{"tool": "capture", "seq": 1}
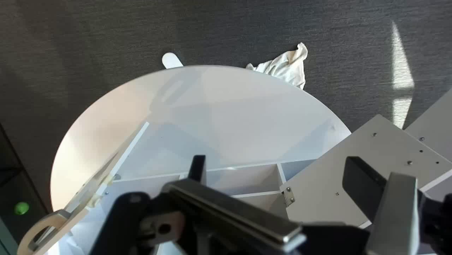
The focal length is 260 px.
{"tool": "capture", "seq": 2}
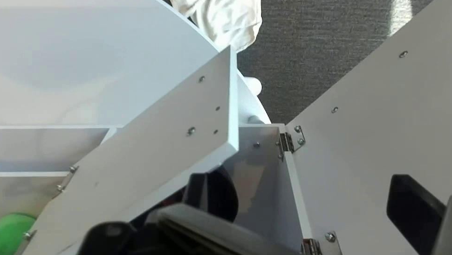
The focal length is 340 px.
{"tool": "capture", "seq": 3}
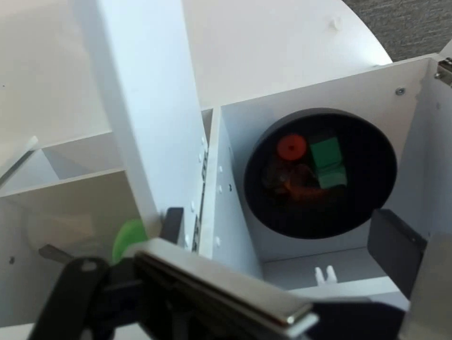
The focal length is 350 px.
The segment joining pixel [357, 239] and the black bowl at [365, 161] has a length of 5.5 inches.
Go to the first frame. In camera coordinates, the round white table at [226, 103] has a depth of 25.5 inches.
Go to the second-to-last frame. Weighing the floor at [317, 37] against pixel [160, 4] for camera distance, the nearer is pixel [160, 4].
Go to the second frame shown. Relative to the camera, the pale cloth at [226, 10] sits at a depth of 47.3 inches.
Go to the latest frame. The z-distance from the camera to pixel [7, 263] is 14.3 inches.
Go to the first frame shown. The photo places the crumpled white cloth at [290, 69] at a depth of 53.0 inches.
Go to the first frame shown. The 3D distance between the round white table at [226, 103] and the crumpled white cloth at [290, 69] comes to 32.1 inches.
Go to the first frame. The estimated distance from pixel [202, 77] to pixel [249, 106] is 5.3 inches.
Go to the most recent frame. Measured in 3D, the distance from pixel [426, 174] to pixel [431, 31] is 36.7 inches.
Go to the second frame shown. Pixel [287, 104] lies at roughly 54.4 inches from the camera.
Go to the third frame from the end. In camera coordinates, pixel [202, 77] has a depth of 24.4 inches.
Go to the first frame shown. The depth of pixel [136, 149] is 28.3 inches.
